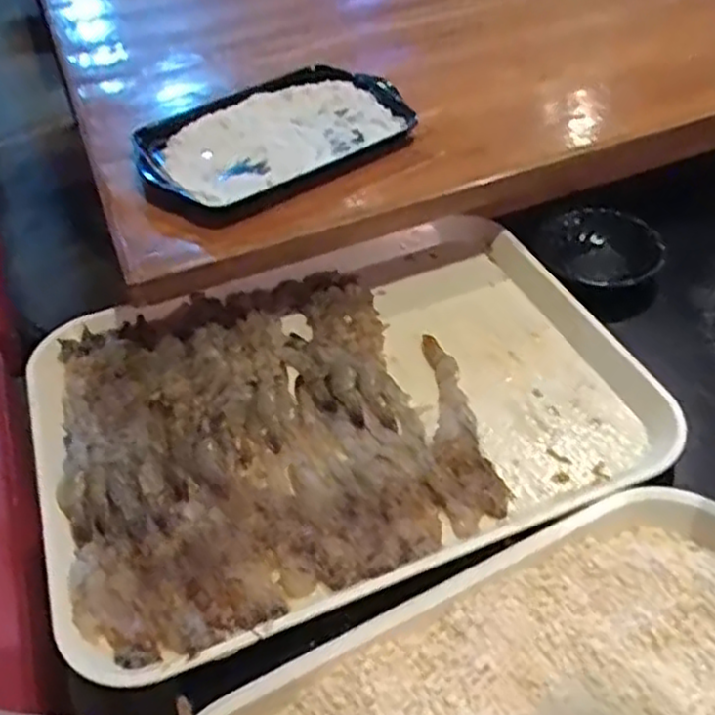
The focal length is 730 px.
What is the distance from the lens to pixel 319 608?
0.340m

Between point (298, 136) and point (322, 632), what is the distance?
1.155 feet

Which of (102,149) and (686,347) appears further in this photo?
(102,149)

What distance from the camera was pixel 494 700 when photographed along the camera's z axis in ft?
1.033

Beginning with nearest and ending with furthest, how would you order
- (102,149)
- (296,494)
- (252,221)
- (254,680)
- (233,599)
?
(254,680), (233,599), (296,494), (252,221), (102,149)

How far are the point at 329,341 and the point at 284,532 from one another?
0.144 meters

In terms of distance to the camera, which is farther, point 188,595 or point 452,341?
point 452,341

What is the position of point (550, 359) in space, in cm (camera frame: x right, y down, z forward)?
(12.3, 0.2, 46.6)

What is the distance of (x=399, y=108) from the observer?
554 millimetres

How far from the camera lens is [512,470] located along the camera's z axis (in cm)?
40.9

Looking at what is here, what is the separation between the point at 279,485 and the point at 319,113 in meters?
0.304

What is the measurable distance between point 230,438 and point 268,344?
84mm

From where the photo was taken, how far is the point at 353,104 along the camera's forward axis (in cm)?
57.4

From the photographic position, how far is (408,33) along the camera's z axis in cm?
67.5

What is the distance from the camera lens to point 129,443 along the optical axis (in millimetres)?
424

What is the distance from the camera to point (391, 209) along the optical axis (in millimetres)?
488

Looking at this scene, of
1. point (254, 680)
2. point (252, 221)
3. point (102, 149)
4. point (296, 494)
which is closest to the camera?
point (254, 680)

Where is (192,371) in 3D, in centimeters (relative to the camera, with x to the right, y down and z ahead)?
(-10.6, 0.9, 46.9)

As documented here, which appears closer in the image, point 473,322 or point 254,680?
point 254,680

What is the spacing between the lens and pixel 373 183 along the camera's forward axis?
0.498m

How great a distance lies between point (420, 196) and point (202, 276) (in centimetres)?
15.8

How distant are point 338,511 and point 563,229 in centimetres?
29.0

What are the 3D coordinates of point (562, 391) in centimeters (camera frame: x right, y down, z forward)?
(12.5, 2.1, 44.7)
